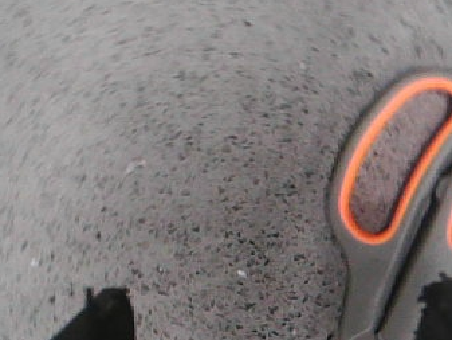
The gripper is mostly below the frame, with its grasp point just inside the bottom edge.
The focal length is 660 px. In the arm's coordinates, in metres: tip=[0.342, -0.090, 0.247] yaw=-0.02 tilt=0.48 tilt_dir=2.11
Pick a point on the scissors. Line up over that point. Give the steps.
Scissors: at (400, 258)
Going straight down, the gripper lands at: (359, 262)
Error right in the picture ≈ 0.015 m
Error up in the picture ≈ 0.002 m
Picture right, in the arm's axes = (cos(yaw), sin(yaw)) = (cos(-0.02), sin(-0.02)) = (1.000, -0.020)
Picture up, in the arm's axes = (-sin(yaw), cos(yaw)) = (0.020, 1.000)
Move = error right × picture right + error up × picture up = 0.015 × (1.000, -0.020) + 0.002 × (0.020, 1.000) = (0.015, 0.002) m
New position = tip + move = (0.342, -0.090) + (0.015, 0.002) = (0.357, -0.088) m
Distance to move = √(0.015² + 0.002²) = 0.015 m
Already lined up (within 0.02 m)? 0.015 < 0.02, so yes
